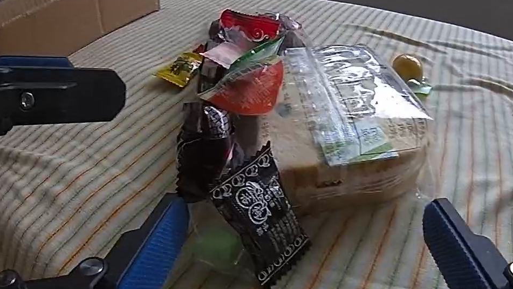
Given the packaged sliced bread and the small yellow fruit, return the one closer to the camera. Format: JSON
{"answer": "packaged sliced bread"}
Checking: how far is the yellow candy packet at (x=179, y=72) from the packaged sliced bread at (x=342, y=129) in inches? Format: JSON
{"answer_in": 5.7}
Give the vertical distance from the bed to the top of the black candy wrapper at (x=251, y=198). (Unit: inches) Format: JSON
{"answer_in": 1.5}
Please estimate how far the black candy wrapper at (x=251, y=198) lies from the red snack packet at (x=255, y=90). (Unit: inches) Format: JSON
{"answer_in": 1.8}
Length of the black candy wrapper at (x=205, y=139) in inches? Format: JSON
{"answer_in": 1.3}
